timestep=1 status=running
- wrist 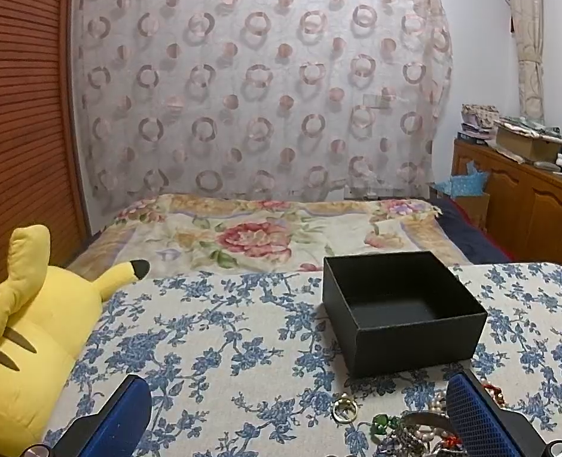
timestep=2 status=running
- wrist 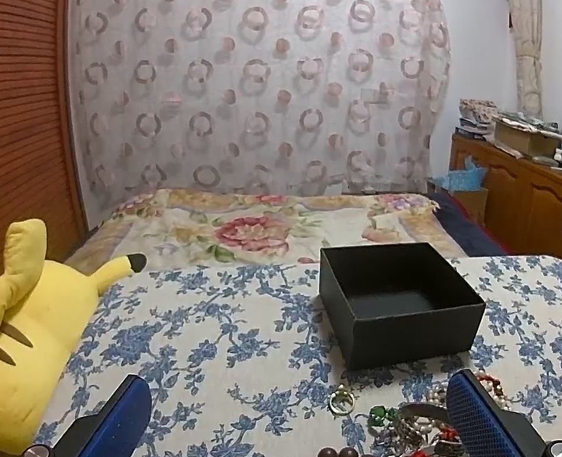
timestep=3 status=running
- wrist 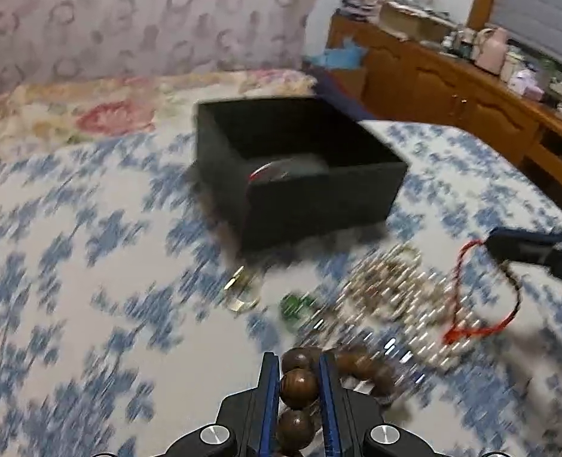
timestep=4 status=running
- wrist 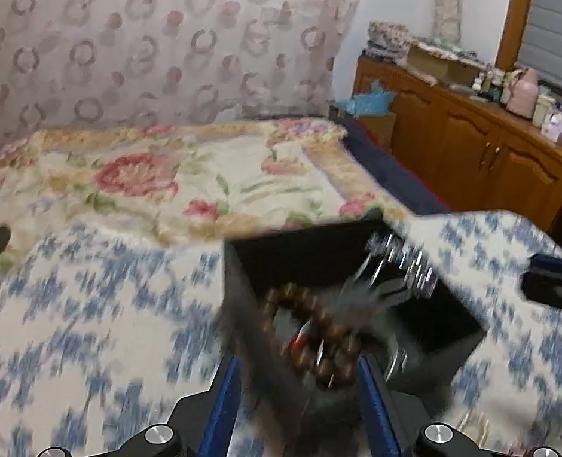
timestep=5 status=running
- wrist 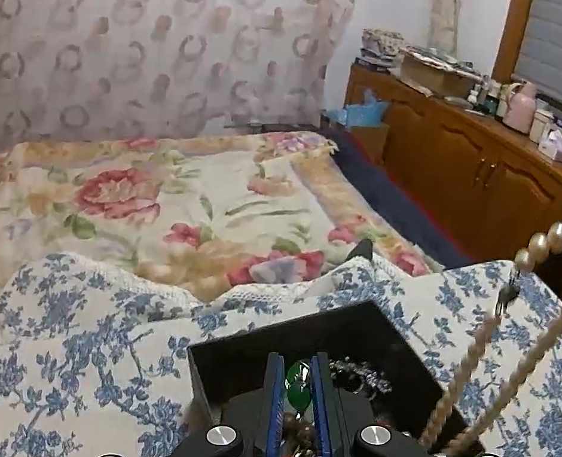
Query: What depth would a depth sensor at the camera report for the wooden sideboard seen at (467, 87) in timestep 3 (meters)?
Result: 1.36
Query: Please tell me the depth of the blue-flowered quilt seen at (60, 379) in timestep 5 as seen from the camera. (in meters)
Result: 0.21
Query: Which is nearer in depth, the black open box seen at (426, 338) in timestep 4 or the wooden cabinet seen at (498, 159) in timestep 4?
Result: black open box
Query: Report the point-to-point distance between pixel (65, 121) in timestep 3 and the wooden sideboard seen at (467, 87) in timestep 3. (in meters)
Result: 1.53
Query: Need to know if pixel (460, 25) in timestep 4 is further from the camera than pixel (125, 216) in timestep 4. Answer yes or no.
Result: Yes.
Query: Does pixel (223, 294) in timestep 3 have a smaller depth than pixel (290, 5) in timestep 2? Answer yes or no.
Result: Yes.
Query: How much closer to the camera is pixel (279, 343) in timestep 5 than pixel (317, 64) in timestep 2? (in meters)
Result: 1.80
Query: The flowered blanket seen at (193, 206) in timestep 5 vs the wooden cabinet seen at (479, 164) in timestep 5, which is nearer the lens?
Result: flowered blanket
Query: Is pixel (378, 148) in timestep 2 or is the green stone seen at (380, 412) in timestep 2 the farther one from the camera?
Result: pixel (378, 148) in timestep 2
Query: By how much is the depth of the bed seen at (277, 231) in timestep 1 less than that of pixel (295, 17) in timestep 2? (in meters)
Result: 0.58
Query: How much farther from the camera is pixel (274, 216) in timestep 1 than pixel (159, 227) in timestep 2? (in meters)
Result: 0.20
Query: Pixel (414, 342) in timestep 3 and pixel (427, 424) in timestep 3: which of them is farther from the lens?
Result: pixel (414, 342) in timestep 3
